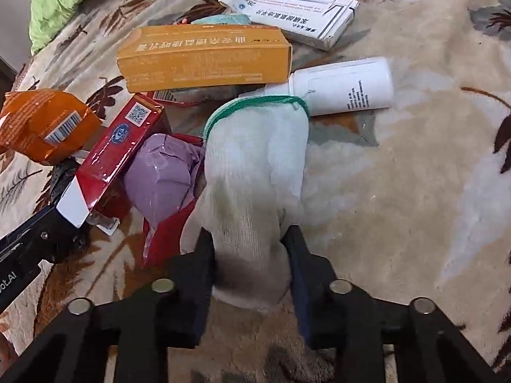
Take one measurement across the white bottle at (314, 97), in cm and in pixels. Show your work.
Physical size ≈ 2.9 cm
Endpoints: (311, 67), (317, 115)
Apparent size = √((317 − 311)² + (115 − 67)²) = 48 px
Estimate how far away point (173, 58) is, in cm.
15.2
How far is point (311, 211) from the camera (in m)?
0.142
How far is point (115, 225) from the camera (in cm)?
18.3
